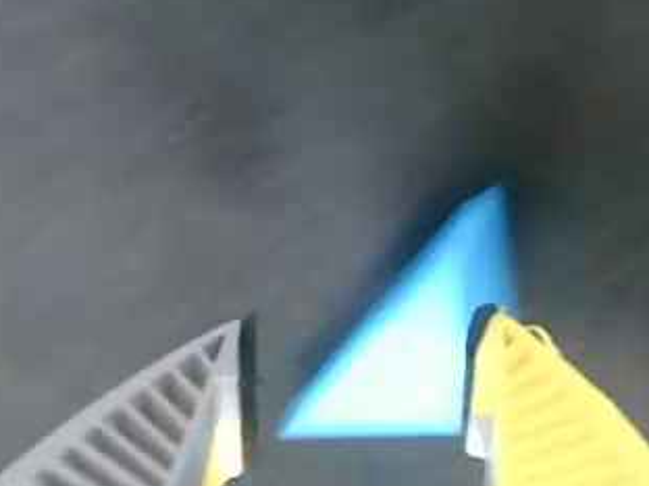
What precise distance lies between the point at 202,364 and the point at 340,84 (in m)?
0.045

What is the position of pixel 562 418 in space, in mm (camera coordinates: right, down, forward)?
(27, 20, 108)

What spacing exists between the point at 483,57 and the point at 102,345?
81 mm

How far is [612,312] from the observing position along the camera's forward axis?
134 millimetres

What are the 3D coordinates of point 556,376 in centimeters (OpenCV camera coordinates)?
(2.8, 1.6, 11.5)

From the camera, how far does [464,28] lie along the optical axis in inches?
4.93

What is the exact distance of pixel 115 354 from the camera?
16.1 centimetres

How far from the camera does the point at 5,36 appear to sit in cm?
14.3

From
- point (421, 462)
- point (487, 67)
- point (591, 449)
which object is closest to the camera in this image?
point (591, 449)

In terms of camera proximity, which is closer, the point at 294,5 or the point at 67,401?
the point at 294,5

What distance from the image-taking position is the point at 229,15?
133 mm

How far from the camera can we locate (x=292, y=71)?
0.134 metres

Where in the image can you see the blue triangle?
[410,335]

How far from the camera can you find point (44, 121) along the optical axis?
0.482ft

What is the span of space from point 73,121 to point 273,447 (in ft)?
0.206

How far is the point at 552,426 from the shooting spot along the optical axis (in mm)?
106

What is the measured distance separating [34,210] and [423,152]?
65 mm
